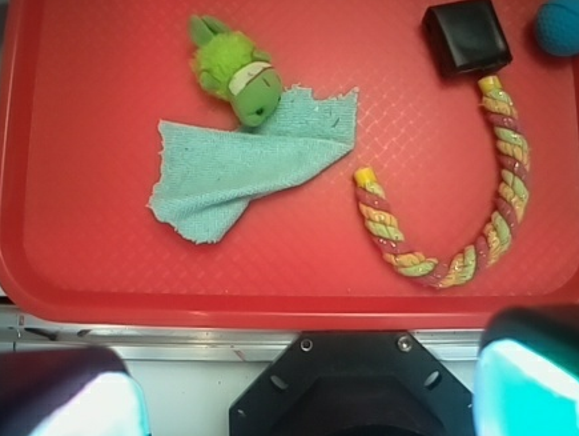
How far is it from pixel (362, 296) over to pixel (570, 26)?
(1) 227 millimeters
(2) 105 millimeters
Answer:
1
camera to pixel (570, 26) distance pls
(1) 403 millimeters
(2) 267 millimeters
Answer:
2
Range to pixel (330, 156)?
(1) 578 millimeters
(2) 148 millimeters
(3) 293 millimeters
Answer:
3
